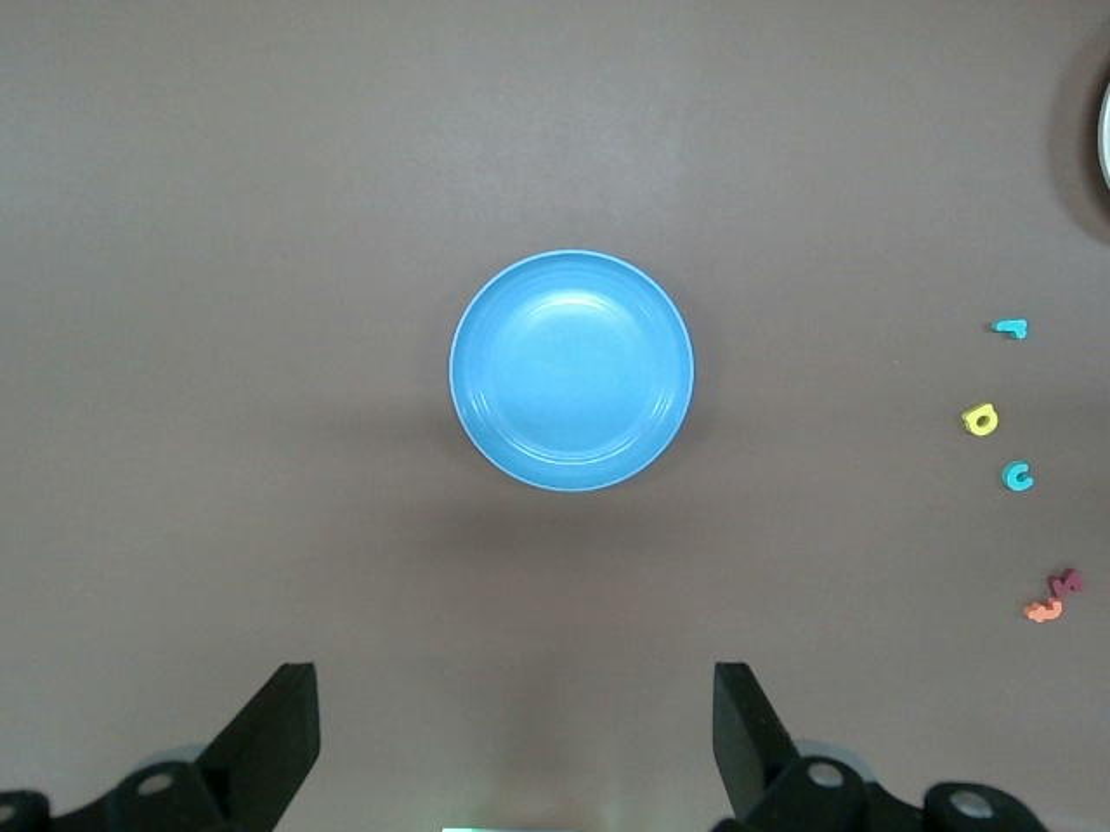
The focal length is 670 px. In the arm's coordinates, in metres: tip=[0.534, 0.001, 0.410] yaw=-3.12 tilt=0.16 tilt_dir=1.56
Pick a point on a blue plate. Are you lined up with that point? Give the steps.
Blue plate: pixel (573, 356)
Going straight down, the gripper lands at: (550, 376)
Error right in the image ≈ 0.020 m
Error up in the image ≈ 0.017 m
Image right, in the arm's axes = (cos(yaw), sin(yaw)) = (cos(-3.12), sin(-3.12)) = (-1.000, -0.022)
Image up, in the arm's axes = (-sin(yaw), cos(yaw)) = (0.022, -1.000)
Move = error right · image right + error up · image up = 0.020 · (-1.000, -0.022) + 0.017 · (0.022, -1.000) = (-0.020, -0.017) m
Target = tip + move = (0.534, 0.001) + (-0.020, -0.017) = (0.514, -0.016) m
Distance to move = √((-0.020)² + (-0.017)²) = 0.026 m
Lined up (within 0.02 m)? 0.026 ≥ 0.02, so no
